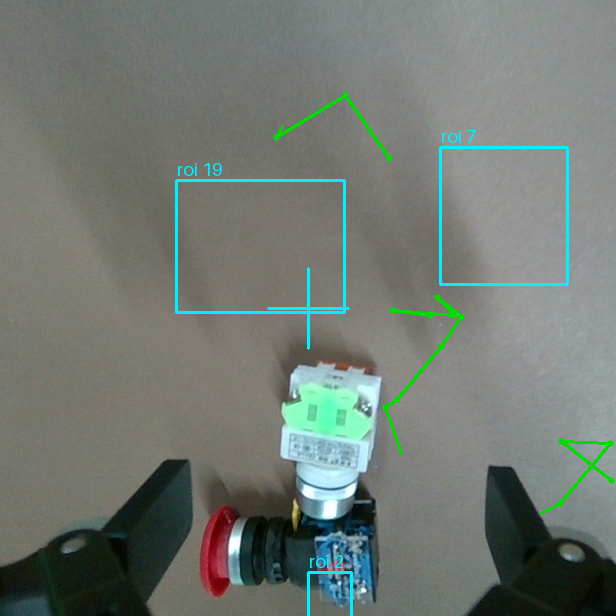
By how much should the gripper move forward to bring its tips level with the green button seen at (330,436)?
4.3 centimetres
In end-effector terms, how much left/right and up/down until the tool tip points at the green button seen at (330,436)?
0.7 centimetres left and 0.4 centimetres up
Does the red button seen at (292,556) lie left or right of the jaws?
left
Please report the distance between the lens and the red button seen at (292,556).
22.5 centimetres
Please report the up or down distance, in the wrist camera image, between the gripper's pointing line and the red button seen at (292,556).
5.5 centimetres down
